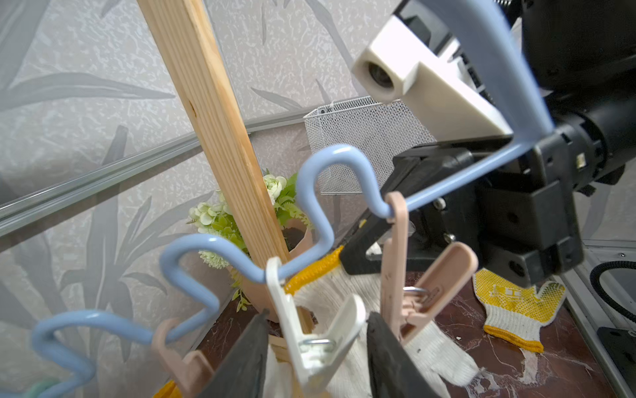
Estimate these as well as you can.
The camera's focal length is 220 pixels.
What vertical offset, in the gripper frame, lies between the beige clip at pixel (396, 258) and the gripper's approach axis?
1.8 centimetres up
The beige clip at pixel (396, 258), left of the hand or right of it?
A) right B) left
A
